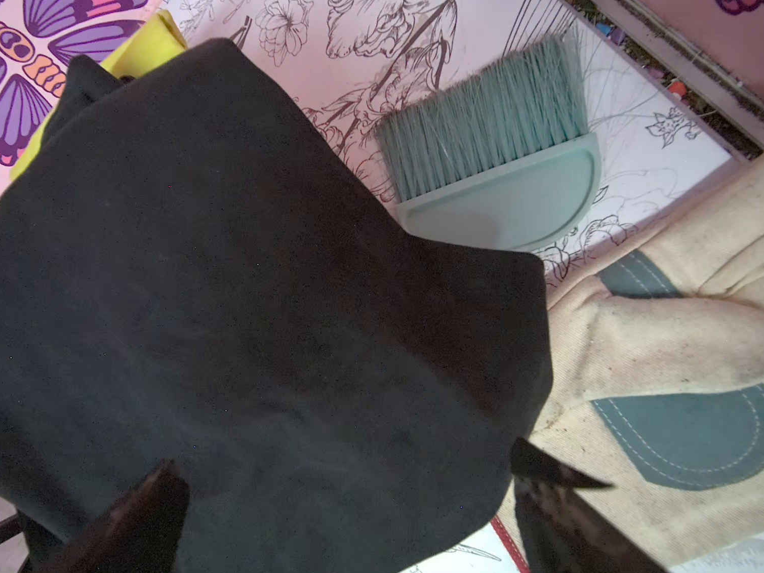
[request] After a pan to centre the pale work glove at (684, 330) that stops halfway, on which side of centre does the pale work glove at (684, 330) remain, right or left? Return JSON.
[reply] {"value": "right"}
[request] To move the pale work glove at (684, 330) farther from the frame's centre, would a right or left pan of the camera help? Return JSON.
[reply] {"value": "left"}
